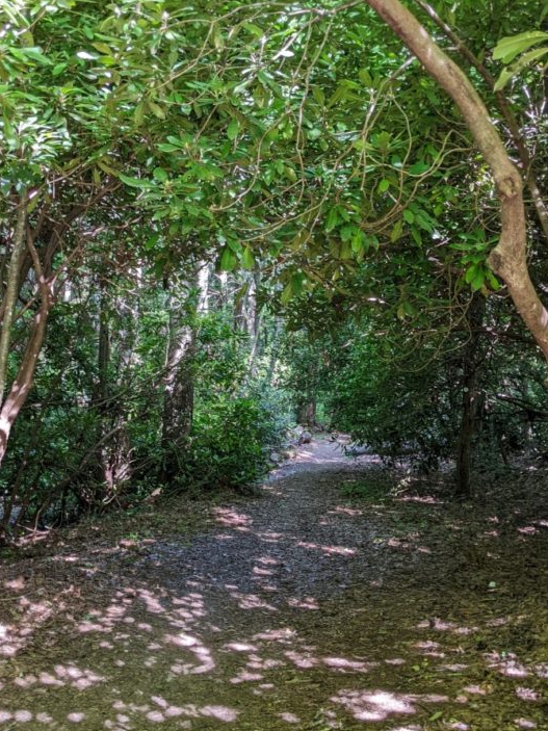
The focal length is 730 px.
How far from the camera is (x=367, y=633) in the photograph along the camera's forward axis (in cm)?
492

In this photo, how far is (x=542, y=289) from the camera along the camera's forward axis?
5.76 metres

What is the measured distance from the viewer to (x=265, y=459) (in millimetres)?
12022

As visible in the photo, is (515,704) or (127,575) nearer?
(515,704)

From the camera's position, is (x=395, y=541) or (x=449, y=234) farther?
(x=395, y=541)

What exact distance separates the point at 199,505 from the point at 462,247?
6.25m

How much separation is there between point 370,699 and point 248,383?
1050 centimetres

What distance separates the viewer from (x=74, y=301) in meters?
8.90

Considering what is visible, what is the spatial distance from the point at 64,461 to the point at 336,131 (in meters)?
5.45

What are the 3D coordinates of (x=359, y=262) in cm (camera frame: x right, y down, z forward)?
(59, -71, 500)

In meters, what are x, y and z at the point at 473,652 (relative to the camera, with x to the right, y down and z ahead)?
(1.12, 1.60, 4.26)

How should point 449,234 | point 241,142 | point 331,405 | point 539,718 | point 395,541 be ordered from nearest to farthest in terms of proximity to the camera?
point 539,718
point 241,142
point 449,234
point 395,541
point 331,405

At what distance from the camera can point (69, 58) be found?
14.5 ft

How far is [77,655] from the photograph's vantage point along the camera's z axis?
451cm

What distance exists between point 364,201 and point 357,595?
3163 millimetres

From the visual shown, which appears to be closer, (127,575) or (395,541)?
(127,575)

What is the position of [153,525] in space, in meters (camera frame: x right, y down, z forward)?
(-1.36, 1.79, 8.30)

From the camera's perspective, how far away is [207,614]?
18.0ft

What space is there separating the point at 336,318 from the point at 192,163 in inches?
118

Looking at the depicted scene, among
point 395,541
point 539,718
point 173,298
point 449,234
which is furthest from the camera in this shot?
point 173,298

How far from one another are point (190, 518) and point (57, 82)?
18.4ft

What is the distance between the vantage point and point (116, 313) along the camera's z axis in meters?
9.22

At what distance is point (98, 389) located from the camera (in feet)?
29.9
